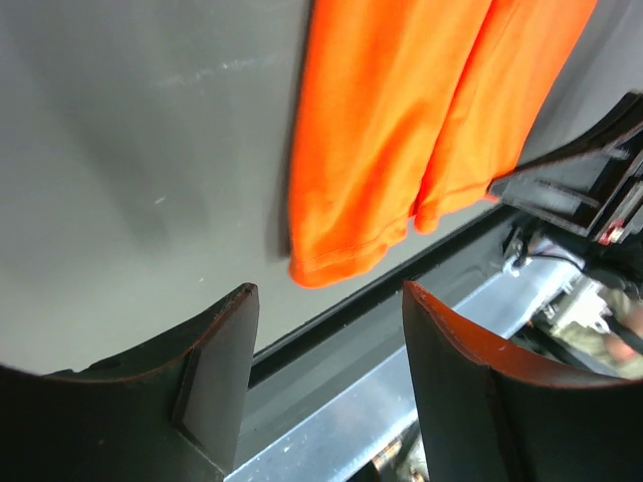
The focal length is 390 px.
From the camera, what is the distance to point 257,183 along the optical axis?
6.60 inches

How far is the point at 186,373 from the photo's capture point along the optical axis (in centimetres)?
7.7

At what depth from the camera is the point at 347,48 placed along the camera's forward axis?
14.1 centimetres

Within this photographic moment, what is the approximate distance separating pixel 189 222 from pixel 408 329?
0.094 metres

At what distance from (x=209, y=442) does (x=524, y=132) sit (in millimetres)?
295

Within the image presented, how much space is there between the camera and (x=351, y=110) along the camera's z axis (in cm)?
16.0

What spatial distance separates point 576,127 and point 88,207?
1.404 feet

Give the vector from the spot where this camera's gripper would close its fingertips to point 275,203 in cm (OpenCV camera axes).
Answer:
(-2.4, -3.7, 3.3)

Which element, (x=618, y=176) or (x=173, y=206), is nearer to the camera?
(x=173, y=206)

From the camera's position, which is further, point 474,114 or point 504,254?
point 504,254

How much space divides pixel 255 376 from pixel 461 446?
0.723 ft

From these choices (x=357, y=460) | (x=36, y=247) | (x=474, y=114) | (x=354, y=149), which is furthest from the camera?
(x=357, y=460)

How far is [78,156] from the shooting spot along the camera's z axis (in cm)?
11.6

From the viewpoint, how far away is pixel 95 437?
0.176 ft

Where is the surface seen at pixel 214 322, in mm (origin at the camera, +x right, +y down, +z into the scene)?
(-29, 21, 102)

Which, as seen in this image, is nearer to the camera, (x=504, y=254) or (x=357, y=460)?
(x=504, y=254)

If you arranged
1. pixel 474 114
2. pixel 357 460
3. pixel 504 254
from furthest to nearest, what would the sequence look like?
pixel 357 460, pixel 504 254, pixel 474 114

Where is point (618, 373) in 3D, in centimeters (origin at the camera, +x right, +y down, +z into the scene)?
(111.4, 50.2, 148.1)

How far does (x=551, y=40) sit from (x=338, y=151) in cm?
17.2

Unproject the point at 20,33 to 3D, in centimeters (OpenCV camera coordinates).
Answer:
(-7.2, -4.9, 9.2)

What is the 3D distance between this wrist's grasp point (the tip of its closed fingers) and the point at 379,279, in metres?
0.172

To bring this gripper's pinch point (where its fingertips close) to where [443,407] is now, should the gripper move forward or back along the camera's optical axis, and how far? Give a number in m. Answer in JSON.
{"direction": "back", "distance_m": 0.055}

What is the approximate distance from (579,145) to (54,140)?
33.3 centimetres

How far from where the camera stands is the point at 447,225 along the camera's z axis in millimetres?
330

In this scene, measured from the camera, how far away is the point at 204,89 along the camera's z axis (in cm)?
12.8

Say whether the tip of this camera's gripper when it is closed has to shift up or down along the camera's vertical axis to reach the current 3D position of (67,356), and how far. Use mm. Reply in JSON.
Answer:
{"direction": "down", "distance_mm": 28}

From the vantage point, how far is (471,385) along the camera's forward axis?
7.5 centimetres
